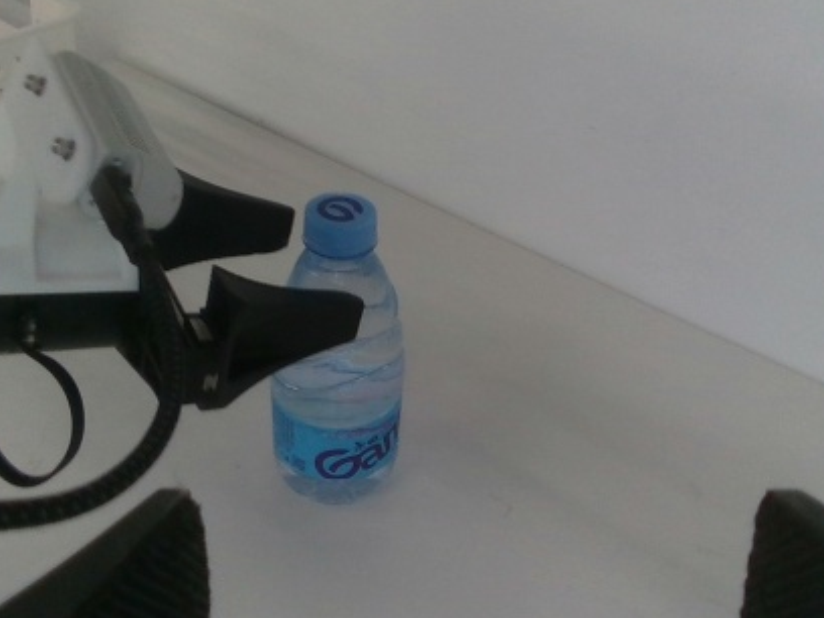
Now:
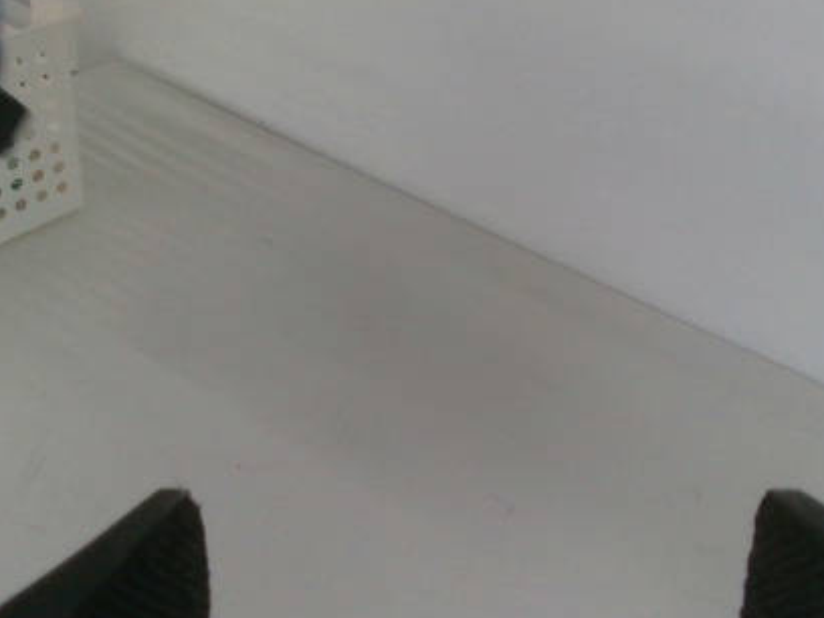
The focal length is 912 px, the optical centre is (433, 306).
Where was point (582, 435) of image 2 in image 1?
[583, 434]
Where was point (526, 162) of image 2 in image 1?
[526, 161]
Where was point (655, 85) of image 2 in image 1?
[656, 84]
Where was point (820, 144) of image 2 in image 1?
[822, 142]
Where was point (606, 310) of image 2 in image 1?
[607, 309]
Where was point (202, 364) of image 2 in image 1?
hidden
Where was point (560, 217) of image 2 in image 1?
[561, 216]
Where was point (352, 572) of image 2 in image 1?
[351, 572]
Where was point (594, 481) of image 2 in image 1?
[595, 481]
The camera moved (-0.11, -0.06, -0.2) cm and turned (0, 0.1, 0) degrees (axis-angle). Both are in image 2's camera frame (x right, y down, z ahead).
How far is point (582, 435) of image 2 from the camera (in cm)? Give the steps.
Same point in image 1: (583, 434)
Lens distortion: small
Corrected for the turn = (583, 434) rotated by (0, -0.1, 0) degrees = (581, 434)
Disparity in x = 581 - 582 = -1 px, too small to triangulate
Depth ≈ 53.7 cm
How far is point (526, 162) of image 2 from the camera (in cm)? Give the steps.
Same point in image 1: (526, 161)
Lens distortion: small
Corrected for the turn = (526, 161) rotated by (0, -0.1, 0) degrees = (524, 161)
Disparity in x = 524 - 526 = -2 px, too small to triangulate
Depth ≈ 64.6 cm
